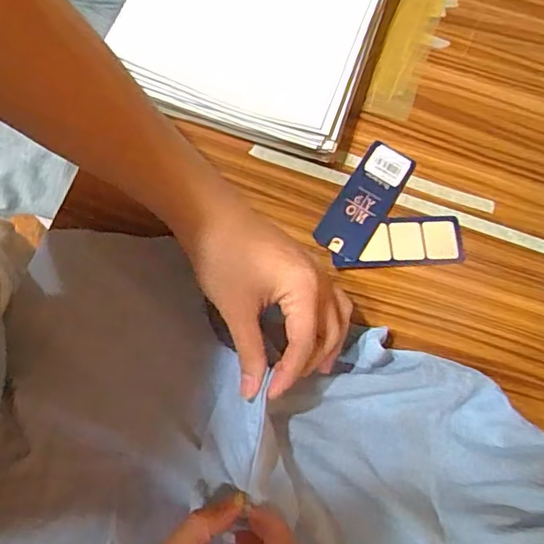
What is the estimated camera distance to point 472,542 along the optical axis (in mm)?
409

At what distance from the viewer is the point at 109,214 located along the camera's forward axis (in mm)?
491

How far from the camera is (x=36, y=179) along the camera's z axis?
2.817 ft

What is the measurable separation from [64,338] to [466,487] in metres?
0.333

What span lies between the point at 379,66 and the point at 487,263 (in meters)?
0.215

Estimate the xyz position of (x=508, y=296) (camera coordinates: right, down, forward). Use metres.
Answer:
(0.206, 0.021, 0.488)

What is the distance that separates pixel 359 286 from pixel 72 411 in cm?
25.2

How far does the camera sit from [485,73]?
0.551 m

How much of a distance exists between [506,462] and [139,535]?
28.4 centimetres

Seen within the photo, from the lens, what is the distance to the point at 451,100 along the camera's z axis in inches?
21.28

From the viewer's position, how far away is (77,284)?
0.464 meters

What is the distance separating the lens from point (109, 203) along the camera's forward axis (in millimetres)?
490

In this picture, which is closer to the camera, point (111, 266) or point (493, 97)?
point (111, 266)

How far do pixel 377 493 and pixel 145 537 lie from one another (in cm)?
17.5

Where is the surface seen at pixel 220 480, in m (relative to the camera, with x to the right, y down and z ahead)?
(-0.034, 0.137, 0.369)

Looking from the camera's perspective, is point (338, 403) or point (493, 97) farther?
point (493, 97)

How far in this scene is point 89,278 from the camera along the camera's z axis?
18.30 inches

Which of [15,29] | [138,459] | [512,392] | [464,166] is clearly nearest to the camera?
[15,29]

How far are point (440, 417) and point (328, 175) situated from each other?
230 mm

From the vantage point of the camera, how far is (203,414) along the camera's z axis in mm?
404

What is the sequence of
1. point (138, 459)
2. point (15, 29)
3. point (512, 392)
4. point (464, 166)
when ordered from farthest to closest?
point (464, 166) → point (512, 392) → point (138, 459) → point (15, 29)

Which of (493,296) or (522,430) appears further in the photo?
(493,296)

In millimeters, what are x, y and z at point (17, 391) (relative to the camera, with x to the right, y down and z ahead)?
(-196, 92, 431)
